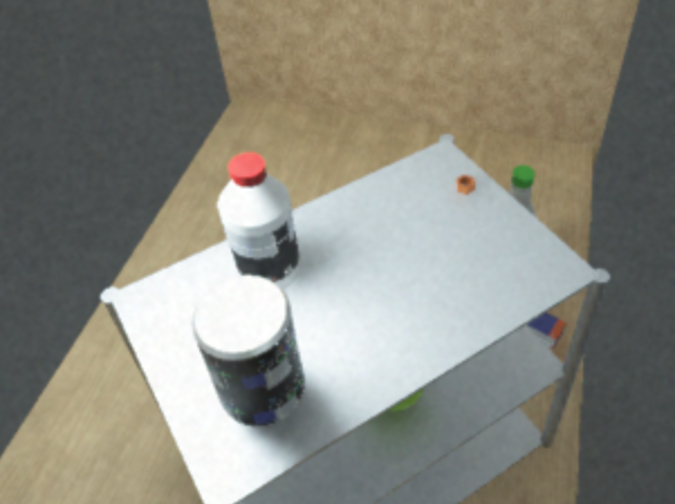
<question>Of point (391,267) and the can at (250,350), is the latter farther from the camera?</question>
<answer>no</answer>
<question>What is the distance between the bottle at (259,222) and the can at (250,350), measured point to point? Measure in centimeters.</question>
<answer>13.4cm</answer>
<question>Please report the distance between the lens and the bottle at (259,222). Measure in centimeters.</question>
<answer>59.2cm</answer>
<question>What's the depth to point (487,451)? Measure in centimeters.</question>
<answer>91.5cm</answer>
<question>need distance point (487,451) to point (263,402)
Measure in centimeters.</question>
<answer>47.0cm</answer>
<question>Which one's nearer, point (481,375) or point (566,285)?</question>
<answer>point (566,285)</answer>
<question>Measure the straight-line distance from point (391,267) to point (550,245). Measure in centimeters.</question>
<answer>16.1cm</answer>
<question>Am I right that point (550,245) is closer to the camera than point (263,402), or not?</question>
<answer>no</answer>
